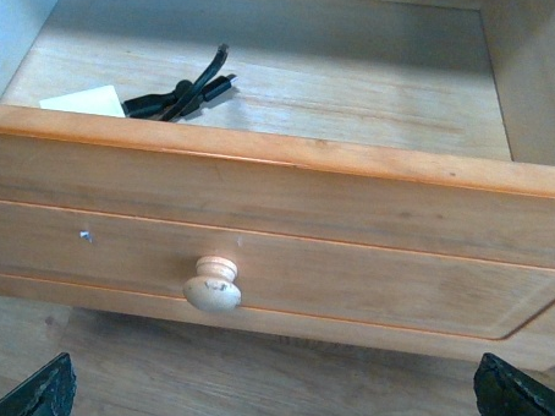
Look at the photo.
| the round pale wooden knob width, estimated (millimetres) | 20 |
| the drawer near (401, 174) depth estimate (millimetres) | 156 |
